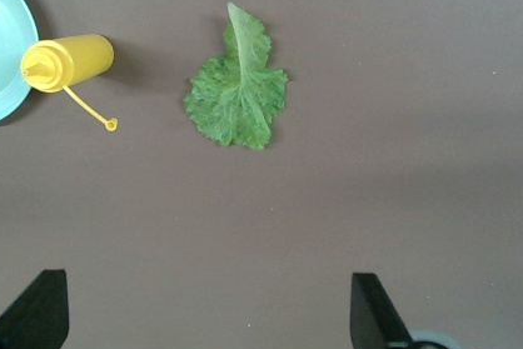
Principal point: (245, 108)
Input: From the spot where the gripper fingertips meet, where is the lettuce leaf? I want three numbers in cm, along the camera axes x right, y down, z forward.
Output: (-0.4, -6.6, 40.6)
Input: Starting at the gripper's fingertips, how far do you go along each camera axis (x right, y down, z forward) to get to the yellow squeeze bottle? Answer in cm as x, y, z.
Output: (-15.7, -9.8, 26.4)
